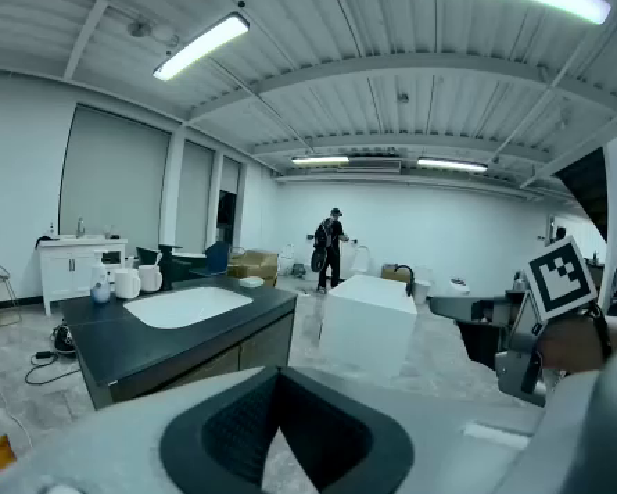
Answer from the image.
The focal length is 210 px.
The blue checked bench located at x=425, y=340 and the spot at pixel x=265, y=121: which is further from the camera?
can't see any blue checked bench
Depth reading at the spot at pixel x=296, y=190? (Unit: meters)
5.60m
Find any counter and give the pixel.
x=107, y=329
